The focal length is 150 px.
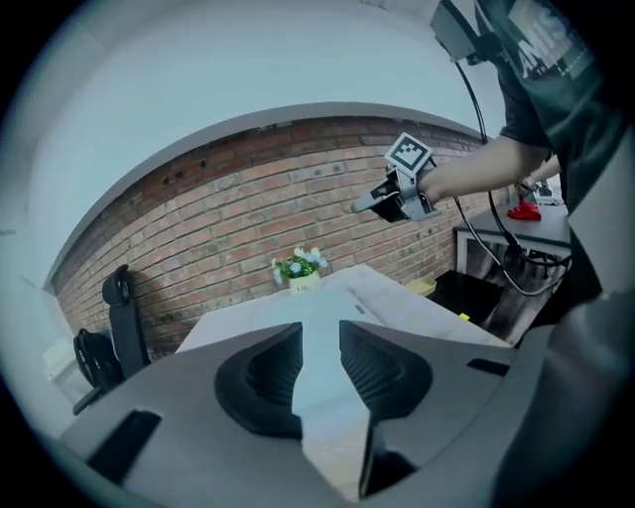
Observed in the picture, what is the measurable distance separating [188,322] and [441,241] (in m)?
1.515

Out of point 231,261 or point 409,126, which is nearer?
point 231,261

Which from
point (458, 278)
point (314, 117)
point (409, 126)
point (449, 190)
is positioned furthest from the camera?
point (458, 278)

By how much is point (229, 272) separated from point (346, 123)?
854 millimetres

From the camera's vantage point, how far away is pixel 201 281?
551 millimetres

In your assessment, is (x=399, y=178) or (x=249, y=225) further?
(x=249, y=225)

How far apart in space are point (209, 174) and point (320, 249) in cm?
56.9

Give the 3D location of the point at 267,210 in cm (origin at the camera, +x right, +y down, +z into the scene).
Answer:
(-21.5, -16.6, 57.0)

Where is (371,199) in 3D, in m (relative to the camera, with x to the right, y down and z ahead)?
(0.103, -0.107, 0.289)

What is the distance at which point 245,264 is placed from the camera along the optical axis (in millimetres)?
586

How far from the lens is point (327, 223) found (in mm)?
634

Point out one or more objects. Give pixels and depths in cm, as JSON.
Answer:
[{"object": "folder", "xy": [331, 310], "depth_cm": 34.3}]

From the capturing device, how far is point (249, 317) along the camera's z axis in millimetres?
497

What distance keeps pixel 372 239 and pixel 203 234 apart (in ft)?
2.456

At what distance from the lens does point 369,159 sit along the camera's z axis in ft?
2.051

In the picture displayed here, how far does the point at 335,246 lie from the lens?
660 mm

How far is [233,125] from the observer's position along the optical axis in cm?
39.1

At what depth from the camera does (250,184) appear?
0.536m
